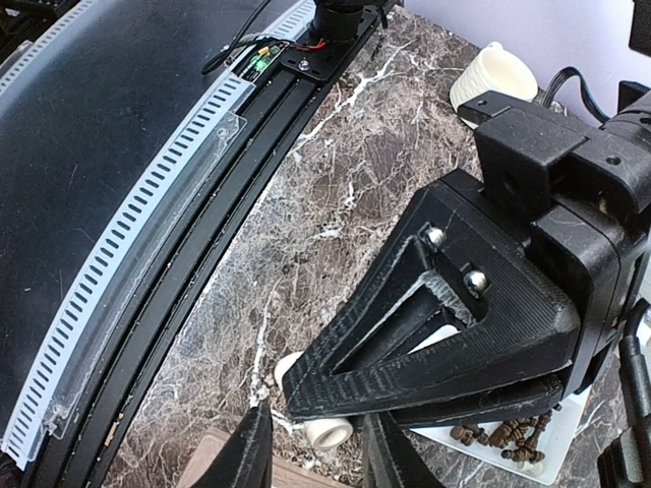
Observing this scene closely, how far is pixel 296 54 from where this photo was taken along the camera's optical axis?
16.13 inches

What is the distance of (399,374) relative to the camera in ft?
0.269

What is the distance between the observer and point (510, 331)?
0.067m

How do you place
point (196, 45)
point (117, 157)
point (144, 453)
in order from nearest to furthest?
point (144, 453) < point (117, 157) < point (196, 45)

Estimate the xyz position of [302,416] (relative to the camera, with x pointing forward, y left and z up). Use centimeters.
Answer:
(9.4, 0.4, -5.0)

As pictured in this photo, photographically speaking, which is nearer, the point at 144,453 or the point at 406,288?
the point at 406,288

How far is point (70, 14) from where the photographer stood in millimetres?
403

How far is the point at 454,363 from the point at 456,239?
3.3 centimetres

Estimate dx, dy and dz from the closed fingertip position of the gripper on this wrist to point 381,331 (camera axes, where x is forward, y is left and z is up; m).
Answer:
(0.012, -0.020, 0.025)

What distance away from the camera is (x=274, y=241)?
345 millimetres

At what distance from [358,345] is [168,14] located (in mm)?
547

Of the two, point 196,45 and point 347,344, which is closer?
point 347,344

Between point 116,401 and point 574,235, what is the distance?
1.193ft

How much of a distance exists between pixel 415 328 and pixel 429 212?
39 millimetres

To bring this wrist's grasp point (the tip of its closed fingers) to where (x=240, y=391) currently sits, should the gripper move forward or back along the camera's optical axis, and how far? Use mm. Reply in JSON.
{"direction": "forward", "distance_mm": 205}

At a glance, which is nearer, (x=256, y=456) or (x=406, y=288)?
(x=256, y=456)

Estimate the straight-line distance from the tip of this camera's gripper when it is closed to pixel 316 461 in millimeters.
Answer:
248

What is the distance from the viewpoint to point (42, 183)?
322 millimetres

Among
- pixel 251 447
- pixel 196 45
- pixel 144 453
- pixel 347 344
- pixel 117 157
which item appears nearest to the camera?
pixel 251 447

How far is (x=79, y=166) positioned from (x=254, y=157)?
0.691ft

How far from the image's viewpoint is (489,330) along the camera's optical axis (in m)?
0.071

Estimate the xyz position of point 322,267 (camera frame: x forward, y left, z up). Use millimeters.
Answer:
(343, -7, -23)

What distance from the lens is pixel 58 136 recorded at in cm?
34.1

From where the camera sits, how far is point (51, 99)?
355mm

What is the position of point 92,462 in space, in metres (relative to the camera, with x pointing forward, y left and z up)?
(0.254, 0.226, -0.219)

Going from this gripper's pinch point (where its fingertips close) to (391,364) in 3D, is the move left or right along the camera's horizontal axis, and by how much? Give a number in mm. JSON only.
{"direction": "right", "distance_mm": 19}

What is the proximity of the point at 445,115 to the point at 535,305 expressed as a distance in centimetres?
42.4
